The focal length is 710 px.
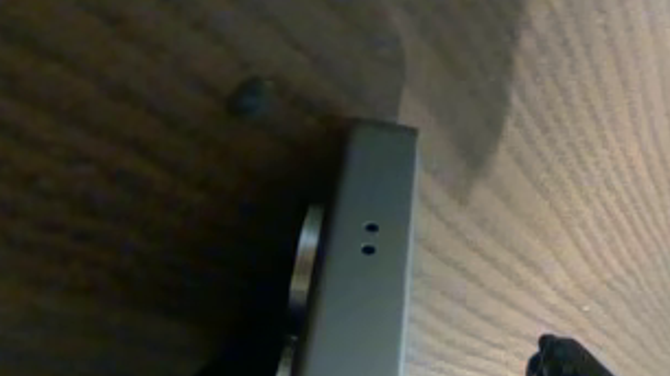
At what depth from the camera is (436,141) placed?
0.320ft

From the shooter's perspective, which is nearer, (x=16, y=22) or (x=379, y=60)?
(x=16, y=22)

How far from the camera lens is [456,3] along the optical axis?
0.083m

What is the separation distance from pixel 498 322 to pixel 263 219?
83 mm

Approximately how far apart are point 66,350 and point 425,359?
7.7cm

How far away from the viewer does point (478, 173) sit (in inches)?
4.33

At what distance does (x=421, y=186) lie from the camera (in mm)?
102

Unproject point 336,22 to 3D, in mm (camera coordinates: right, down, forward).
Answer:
(0, -17, 73)

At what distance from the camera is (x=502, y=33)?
0.304 ft

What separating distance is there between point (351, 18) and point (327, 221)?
0.070 ft

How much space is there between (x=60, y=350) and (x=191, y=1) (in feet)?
0.129

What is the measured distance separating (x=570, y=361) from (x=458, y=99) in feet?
0.119

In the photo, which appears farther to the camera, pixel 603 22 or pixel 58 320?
pixel 603 22

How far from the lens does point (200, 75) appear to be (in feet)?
0.220

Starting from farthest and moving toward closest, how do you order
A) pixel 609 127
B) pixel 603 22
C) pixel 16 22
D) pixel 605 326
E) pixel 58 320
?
pixel 605 326, pixel 609 127, pixel 603 22, pixel 58 320, pixel 16 22

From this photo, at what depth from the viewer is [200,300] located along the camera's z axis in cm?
8.6

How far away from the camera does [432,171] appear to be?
3.98 inches

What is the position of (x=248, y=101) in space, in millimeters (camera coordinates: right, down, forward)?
(-9, -9, 72)

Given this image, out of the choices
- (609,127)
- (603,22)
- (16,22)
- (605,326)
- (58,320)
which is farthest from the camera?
(605,326)

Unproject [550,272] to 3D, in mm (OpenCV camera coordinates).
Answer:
(48, 18, 155)

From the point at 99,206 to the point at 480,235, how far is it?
0.072 meters

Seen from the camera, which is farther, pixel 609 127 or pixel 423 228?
pixel 609 127

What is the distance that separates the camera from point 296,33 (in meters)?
0.071
